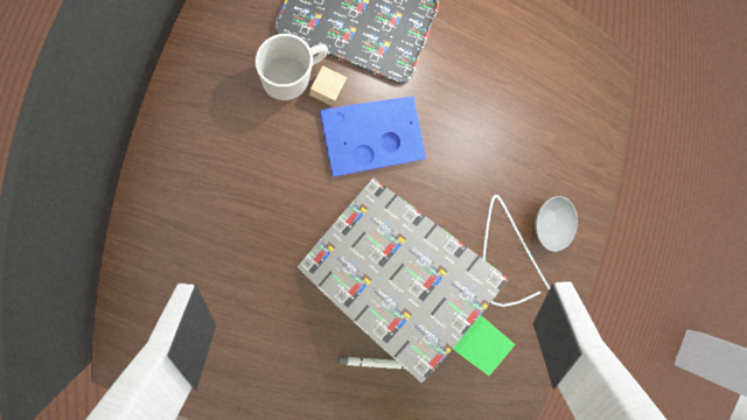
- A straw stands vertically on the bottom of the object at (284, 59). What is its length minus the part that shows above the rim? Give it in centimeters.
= 8
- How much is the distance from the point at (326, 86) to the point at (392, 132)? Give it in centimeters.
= 12
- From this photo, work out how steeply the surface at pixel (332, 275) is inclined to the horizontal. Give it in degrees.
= 36
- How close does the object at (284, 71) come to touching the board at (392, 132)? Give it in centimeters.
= 4
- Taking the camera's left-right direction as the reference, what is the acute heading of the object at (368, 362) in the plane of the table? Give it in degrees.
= 11
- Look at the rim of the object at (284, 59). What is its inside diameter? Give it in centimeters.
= 7
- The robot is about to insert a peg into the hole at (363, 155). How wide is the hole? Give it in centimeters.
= 3
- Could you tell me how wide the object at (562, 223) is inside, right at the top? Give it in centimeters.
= 9
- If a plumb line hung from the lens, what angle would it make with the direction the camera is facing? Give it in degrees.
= 13
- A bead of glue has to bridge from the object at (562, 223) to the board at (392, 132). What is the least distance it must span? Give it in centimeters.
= 22
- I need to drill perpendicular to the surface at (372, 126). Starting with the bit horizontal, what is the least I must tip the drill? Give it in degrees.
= 90
